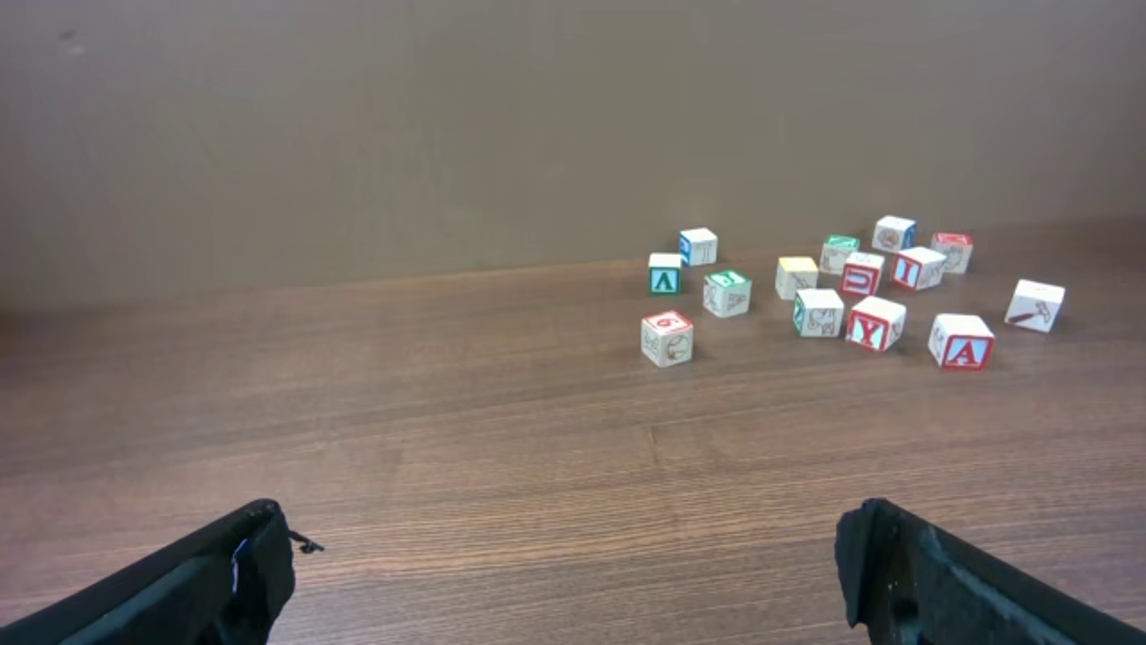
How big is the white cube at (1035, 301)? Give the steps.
True size ≈ 3.7 cm
Endpoints: (1028, 328), (1041, 284)
Size in pixels = sqrt((1041 - 1028)^2 + (328 - 284)^2) = 46 px
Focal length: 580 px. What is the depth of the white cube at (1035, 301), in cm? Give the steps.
Distance from the camera = focal length * true size / size in pixels = 580 * 3.7 / 46 = 46.7 cm
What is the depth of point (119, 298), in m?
0.621
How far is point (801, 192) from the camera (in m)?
0.625
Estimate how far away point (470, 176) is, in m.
0.588
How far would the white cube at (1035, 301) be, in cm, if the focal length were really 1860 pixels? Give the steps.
Distance from the camera = focal length * true size / size in pixels = 1860 * 3.7 / 46 = 149.6 cm
